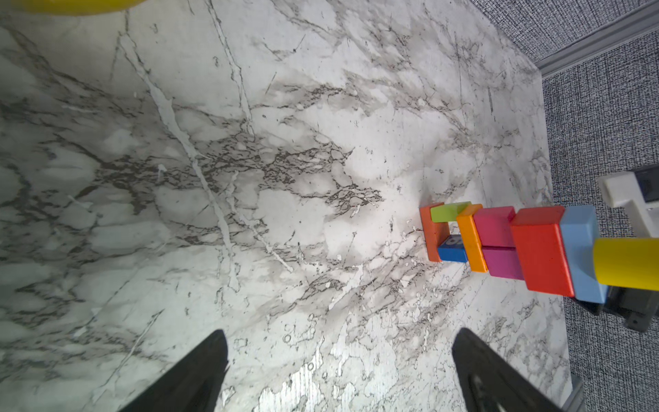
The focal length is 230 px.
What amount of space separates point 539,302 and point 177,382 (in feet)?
1.93

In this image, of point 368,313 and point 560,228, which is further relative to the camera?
point 368,313

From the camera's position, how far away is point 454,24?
345mm

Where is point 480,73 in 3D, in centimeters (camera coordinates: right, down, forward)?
(23.4, -21.3, 38.1)

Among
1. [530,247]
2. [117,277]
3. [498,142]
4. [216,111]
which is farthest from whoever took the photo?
[498,142]

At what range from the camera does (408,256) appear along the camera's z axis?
0.825 ft

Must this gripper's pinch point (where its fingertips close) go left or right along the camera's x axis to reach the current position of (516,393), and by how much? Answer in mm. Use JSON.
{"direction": "right", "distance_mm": 49}

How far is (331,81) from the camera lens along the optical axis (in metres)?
0.21

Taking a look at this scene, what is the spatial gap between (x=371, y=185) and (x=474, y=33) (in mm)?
348

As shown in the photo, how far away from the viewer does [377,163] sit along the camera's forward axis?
9.31 inches

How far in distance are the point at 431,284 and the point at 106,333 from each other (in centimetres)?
27.5

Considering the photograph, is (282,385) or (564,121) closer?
(282,385)

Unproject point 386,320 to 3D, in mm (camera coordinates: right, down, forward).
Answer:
(46, 100, 226)

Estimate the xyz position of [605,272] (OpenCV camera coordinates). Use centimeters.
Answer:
(17.5, 3.7, 15.0)

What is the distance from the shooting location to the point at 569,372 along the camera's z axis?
0.52 meters

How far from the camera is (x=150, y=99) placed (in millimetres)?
138

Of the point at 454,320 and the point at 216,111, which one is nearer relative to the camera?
the point at 216,111

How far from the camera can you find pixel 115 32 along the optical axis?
5.16 inches

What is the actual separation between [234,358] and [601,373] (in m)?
0.81

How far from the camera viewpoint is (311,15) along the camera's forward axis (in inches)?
8.12

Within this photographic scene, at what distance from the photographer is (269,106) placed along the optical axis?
0.18 m

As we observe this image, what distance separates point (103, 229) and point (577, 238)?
0.29m

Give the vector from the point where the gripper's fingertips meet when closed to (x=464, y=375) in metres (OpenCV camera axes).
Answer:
(0.047, 0.005, -0.010)

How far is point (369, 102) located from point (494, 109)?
0.966 ft

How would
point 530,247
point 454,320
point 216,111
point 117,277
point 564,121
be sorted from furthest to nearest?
1. point 564,121
2. point 454,320
3. point 530,247
4. point 216,111
5. point 117,277

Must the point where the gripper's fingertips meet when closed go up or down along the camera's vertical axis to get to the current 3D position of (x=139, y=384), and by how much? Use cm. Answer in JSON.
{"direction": "down", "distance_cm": 3.7}

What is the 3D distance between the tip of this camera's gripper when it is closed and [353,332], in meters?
0.12
